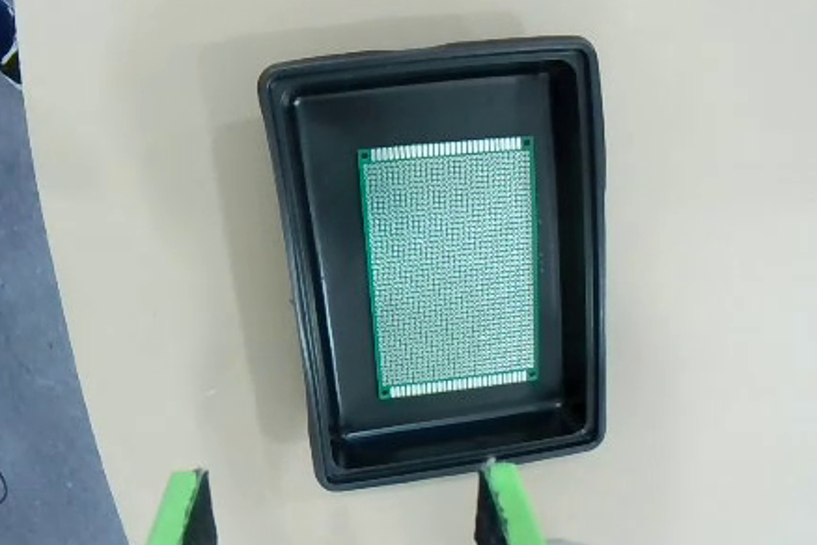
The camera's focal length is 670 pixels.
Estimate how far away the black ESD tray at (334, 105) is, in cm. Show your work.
Physical span: about 13.3 cm
Edges: (291, 279), (603, 234)
Span in the image = sqrt((603 - 291)^2 + (279 - 234)^2) = 315 px
Depth = focal length * physical span / span in the image = 670 * 13.3 / 315 = 28.3 cm
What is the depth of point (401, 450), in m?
0.312
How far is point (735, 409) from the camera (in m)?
0.338
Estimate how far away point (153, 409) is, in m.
0.321
